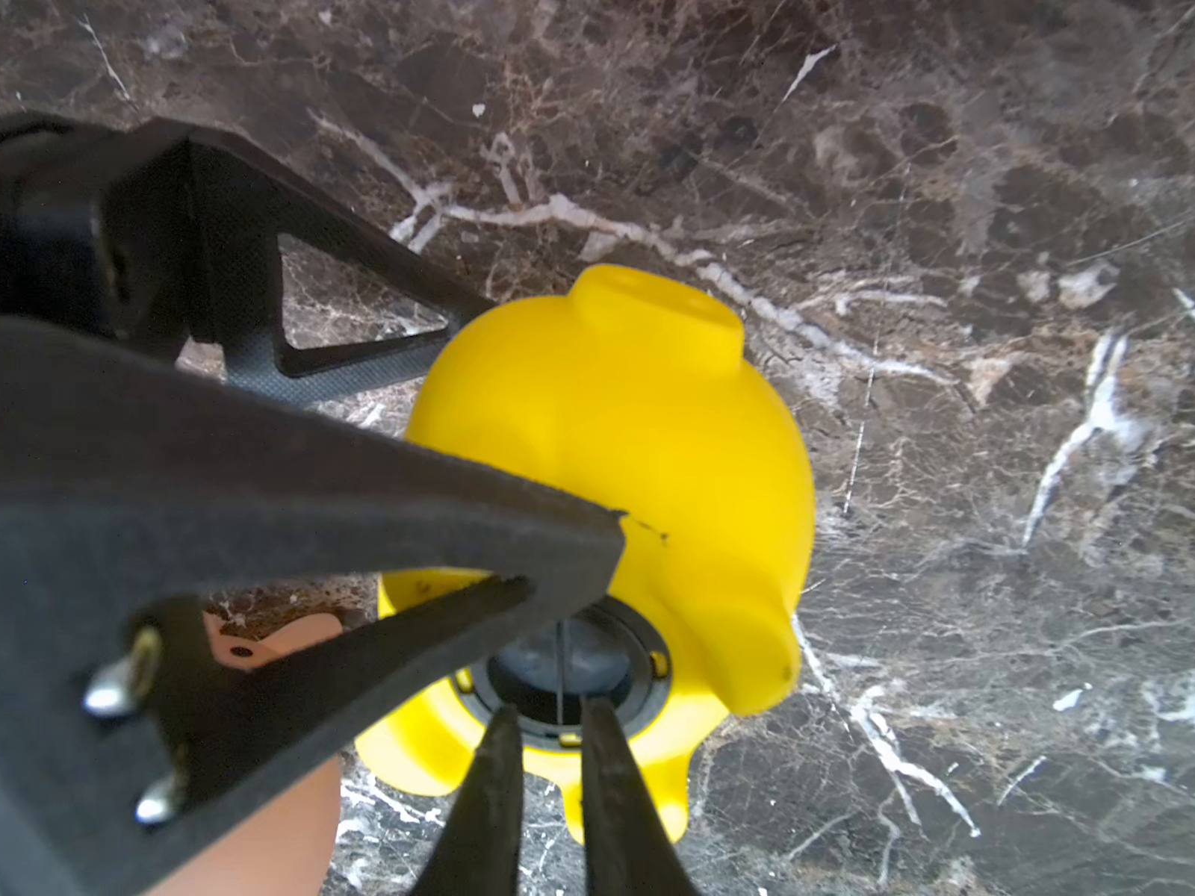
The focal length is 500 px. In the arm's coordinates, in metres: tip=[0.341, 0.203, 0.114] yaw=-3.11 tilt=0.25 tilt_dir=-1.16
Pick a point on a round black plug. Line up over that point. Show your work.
Round black plug: at (558, 659)
Going straight down, the gripper lands at: (559, 684)
Offset right in the image: about -0.001 m
Offset up in the image: about 0.007 m
Image right, in the arm's axes = (cos(yaw), sin(yaw)) = (cos(-3.11), sin(-3.11)) = (-1.000, -0.032)
Image up, in the arm's axes = (-sin(yaw), cos(yaw)) = (0.032, -1.000)
Move = offset right * image right + offset up * image up = -0.001 * (-1.000, -0.032) + 0.007 * (0.032, -1.000) = (0.001, -0.007) m
New position = tip + move = (0.341, 0.203) + (0.001, -0.007) = (0.342, 0.196) m
Distance to move = sqrt(0.001^2 + (-0.007)^2) = 0.007 m
Lined up before moving (within 0.02 m)? 0.007 < 0.02, so yes
